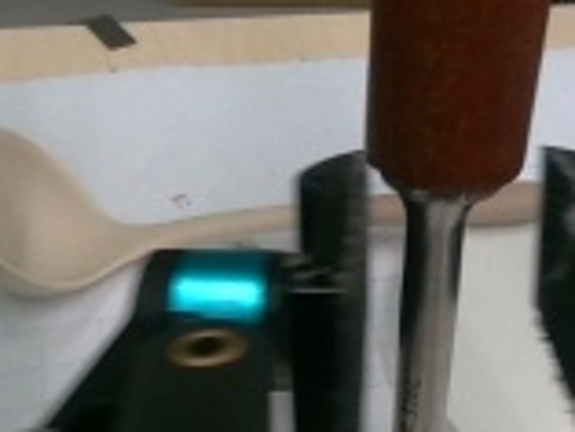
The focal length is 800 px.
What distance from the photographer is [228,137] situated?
472 millimetres

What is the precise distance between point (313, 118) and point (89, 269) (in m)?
0.18

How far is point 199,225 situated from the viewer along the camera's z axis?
387 mm

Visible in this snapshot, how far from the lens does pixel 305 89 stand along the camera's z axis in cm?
51.7

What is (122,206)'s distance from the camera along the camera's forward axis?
1.373 feet

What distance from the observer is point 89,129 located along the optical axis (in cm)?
46.8

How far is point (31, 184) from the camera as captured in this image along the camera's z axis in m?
0.38

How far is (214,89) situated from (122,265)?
169 mm

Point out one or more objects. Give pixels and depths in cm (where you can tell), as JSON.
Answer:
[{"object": "pale wooden ladle", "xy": [71, 232], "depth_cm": 37.9}, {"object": "thin metal shaft", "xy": [419, 426]}]

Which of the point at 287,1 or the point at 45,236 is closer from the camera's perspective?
the point at 45,236

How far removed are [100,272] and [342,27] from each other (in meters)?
0.31

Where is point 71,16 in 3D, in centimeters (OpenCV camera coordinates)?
(-48.1, -45.3, 184.5)

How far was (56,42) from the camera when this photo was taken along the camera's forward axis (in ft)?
1.82

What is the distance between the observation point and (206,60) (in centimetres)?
54.3

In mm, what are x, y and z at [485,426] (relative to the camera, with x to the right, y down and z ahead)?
(80, 84, 315)

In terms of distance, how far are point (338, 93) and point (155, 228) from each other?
0.18 meters

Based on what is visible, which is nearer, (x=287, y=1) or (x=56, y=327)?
(x=56, y=327)
